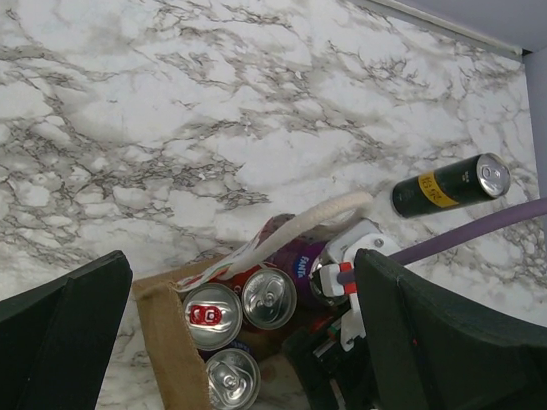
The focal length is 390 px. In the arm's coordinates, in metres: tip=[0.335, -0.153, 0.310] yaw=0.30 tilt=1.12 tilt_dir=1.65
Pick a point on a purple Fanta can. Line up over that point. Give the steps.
Purple Fanta can: pixel (298, 258)
Spot straight below the gripper: (142, 277)
Gap right in the picture ≈ 0.126 m
Gap up in the picture ≈ 0.015 m
Picture right, in the arm's axes = (cos(yaw), sin(yaw)) = (cos(0.30), sin(0.30)) = (0.955, 0.296)
Picture up, in the arm's axes = (-sin(yaw), cos(yaw)) = (-0.296, 0.955)
Move = gap right × picture right + gap up × picture up = 0.126 × (0.955, 0.296) + 0.015 × (-0.296, 0.955) = (0.116, 0.052) m
Goal = tip + move = (0.335, -0.153) + (0.116, 0.052) = (0.451, -0.101) m
Length of the move = √(0.116² + 0.052²) = 0.127 m
Already lined up (within 0.02 m)? 0.127 ≥ 0.02, so no
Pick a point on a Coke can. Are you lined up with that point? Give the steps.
Coke can: pixel (211, 306)
Spot straight below the gripper: (142, 277)
Gap right in the picture ≈ 0.038 m
Gap up in the picture ≈ -0.025 m
Picture right, in the arm's axes = (cos(yaw), sin(yaw)) = (cos(0.30), sin(0.30)) = (0.955, 0.296)
Picture up, in the arm's axes = (-sin(yaw), cos(yaw)) = (-0.296, 0.955)
Move = gap right × picture right + gap up × picture up = 0.038 × (0.955, 0.296) + (-0.025) × (-0.296, 0.955) = (0.044, -0.013) m
Goal = tip + move = (0.335, -0.153) + (0.044, -0.013) = (0.379, -0.166) m
Length of the move = √(0.044² + (-0.013)²) = 0.046 m
Lined up (within 0.02 m)? 0.046 ≥ 0.02, so no
